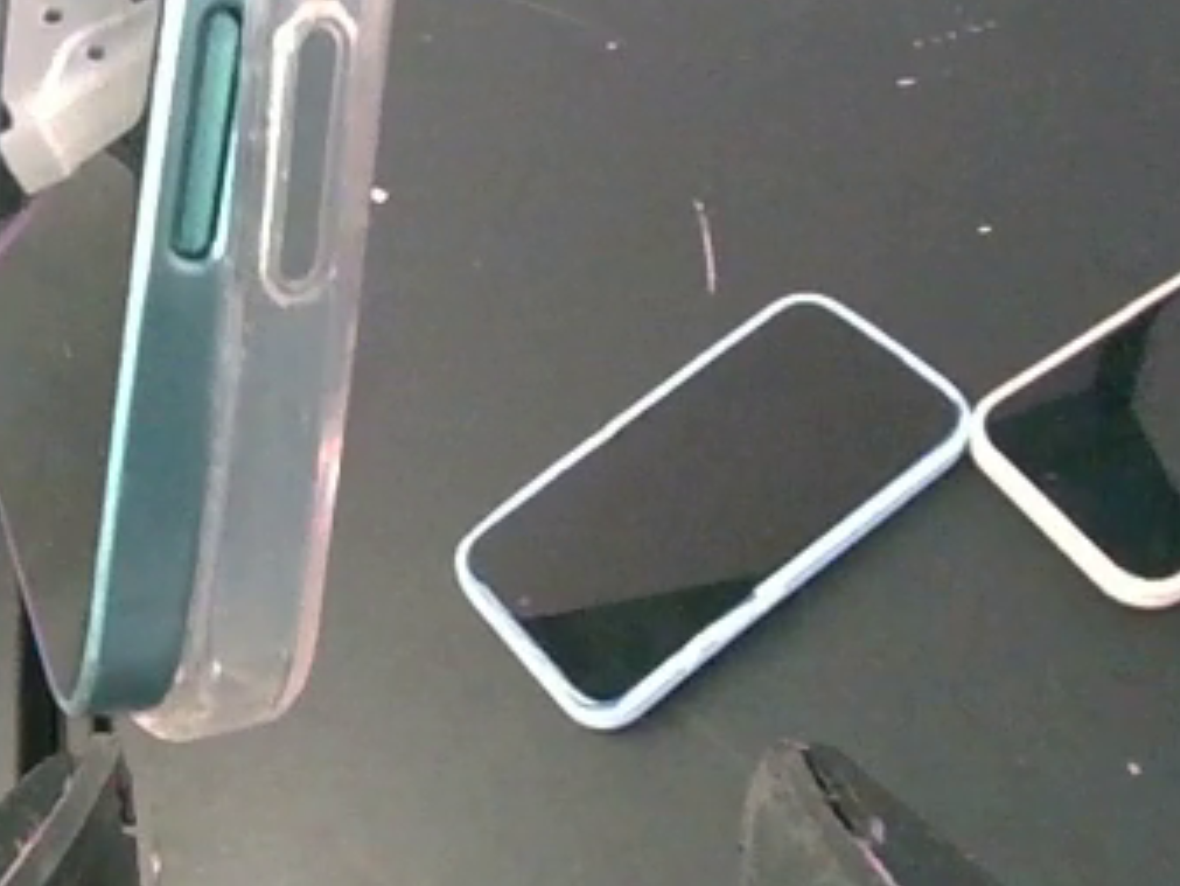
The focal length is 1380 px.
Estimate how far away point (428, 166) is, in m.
0.541
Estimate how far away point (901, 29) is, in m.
0.519
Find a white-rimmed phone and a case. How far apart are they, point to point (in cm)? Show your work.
White-rimmed phone: at (786, 443), depth ≈ 41.6 cm
Case: at (218, 453), depth ≈ 9.9 cm
Difference across the image ≈ 13.1 cm
Depth difference = 41.6 − 9.9 = 31.7 cm
Distance = √(difference across the image² + depth difference²) = √(13.1² + 31.7²) = 34.3 cm
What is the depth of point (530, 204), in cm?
51.4
